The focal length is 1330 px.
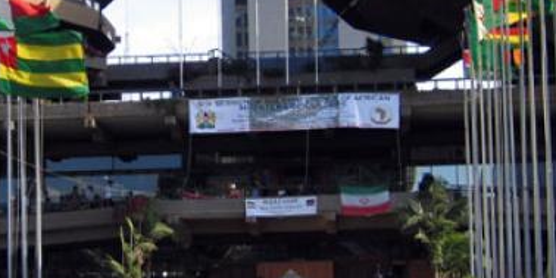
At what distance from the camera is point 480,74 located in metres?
39.3

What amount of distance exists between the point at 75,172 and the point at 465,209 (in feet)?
80.2

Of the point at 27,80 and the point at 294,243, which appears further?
the point at 294,243

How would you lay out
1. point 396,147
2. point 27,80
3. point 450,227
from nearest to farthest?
1. point 27,80
2. point 450,227
3. point 396,147

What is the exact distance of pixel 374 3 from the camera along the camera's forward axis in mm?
74725

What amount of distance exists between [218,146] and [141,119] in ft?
23.1

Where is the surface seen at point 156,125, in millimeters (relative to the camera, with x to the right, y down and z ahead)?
(-5770, -627, 63210)

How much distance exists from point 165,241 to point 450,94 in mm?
14379

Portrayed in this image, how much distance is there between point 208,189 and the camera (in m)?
63.4

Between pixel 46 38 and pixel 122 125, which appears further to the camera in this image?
pixel 122 125

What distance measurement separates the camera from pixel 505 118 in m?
36.8

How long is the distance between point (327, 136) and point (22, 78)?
31.6 metres

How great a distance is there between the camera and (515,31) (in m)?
35.8

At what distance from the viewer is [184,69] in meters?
77.2

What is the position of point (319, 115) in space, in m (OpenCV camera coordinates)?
(1.87, -1.05, 59.59)

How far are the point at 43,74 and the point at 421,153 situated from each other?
117ft

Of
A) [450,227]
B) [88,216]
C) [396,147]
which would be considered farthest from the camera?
[396,147]

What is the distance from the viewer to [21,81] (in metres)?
35.4

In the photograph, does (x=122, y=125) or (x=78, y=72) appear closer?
(x=78, y=72)

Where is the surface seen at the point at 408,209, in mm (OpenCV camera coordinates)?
(5279, 2863, 54534)

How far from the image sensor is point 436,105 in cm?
5985

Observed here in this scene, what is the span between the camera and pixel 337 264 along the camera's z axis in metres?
59.5

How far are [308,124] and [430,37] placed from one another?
22.0 meters
